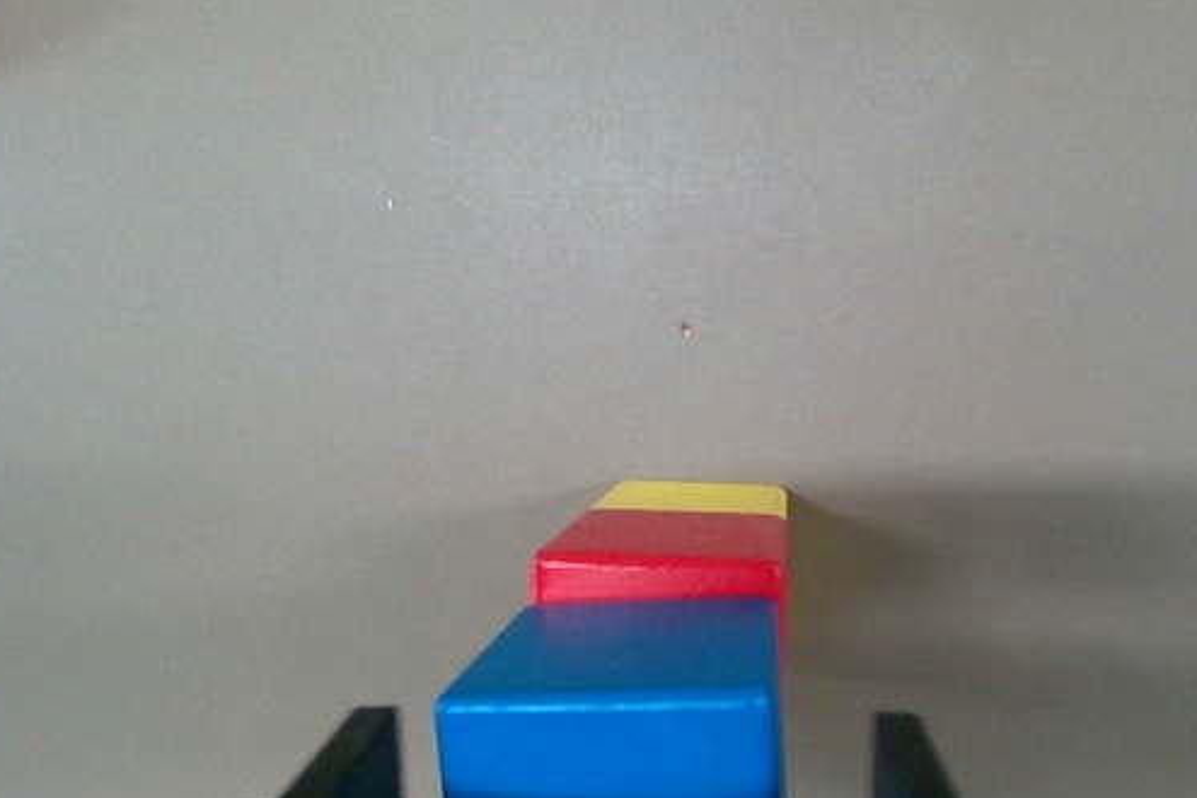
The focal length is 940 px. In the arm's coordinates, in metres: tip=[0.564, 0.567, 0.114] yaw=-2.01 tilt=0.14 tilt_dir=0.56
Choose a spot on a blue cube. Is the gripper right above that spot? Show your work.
Blue cube: pixel (617, 791)
Where the gripper would land: (645, 748)
Offset right in the picture ≈ 0.002 m
Offset up in the picture ≈ 0.007 m (measured in the arm's xy plane; from this camera angle, the point appears below the landing spot)
Picture right, in the arm's axes = (cos(yaw), sin(yaw)) = (cos(-2.01), sin(-2.01)) = (-0.425, -0.905)
Picture up, in the arm's axes = (-sin(yaw), cos(yaw)) = (0.905, -0.425)
Move = offset right * picture right + offset up * picture up = 0.002 * (-0.425, -0.905) + 0.007 * (0.905, -0.425) = (0.005, -0.005) m
New position = tip + move = (0.564, 0.567) + (0.005, -0.005) = (0.569, 0.562) m
Distance to move = sqrt(0.005^2 + (-0.005)^2) = 0.007 m
Lined up (within 0.02 m)? 0.007 < 0.02, so yes
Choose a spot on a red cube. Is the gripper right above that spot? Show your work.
Red cube: pixel (661, 550)
Where the gripper would land: (645, 748)
Offset right in the picture ≈ 0.000 m
Offset up in the picture ≈ 0.030 m
Picture right, in the arm's axes = (cos(yaw), sin(yaw)) = (cos(-2.01), sin(-2.01)) = (-0.425, -0.905)
Picture up, in the arm's axes = (-sin(yaw), cos(yaw)) = (0.905, -0.425)
Move = offset right * picture right + offset up * picture up = 0.000 * (-0.425, -0.905) + 0.030 * (0.905, -0.425) = (0.027, -0.013) m
New position = tip + move = (0.564, 0.567) + (0.027, -0.013) = (0.591, 0.554) m
Distance to move = sqrt(0.027^2 + (-0.013)^2) = 0.030 m
Lined up (within 0.02 m)? 0.030 >= 0.02, so no
